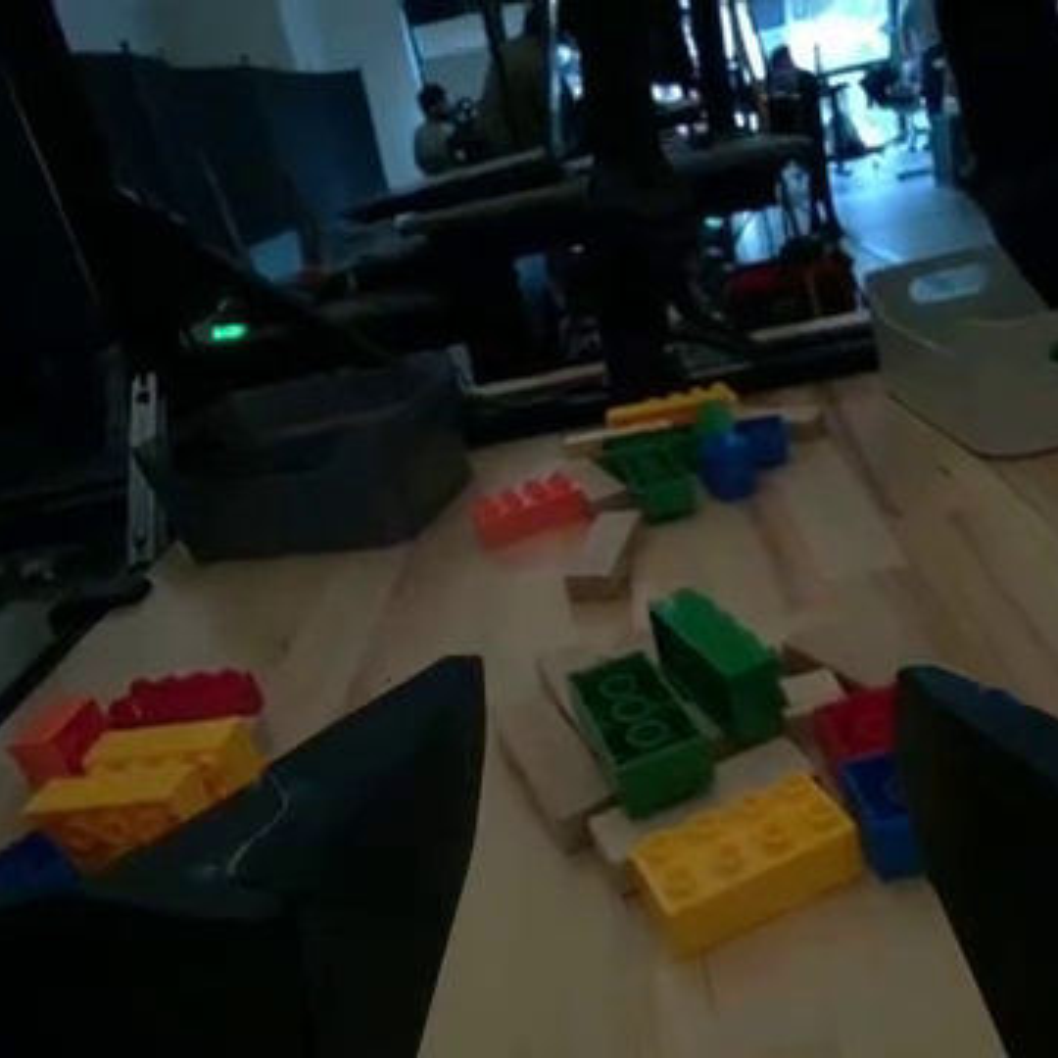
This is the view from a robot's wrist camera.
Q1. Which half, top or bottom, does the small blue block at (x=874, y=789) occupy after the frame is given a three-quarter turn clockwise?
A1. top

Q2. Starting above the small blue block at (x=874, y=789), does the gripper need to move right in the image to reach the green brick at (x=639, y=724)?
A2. no

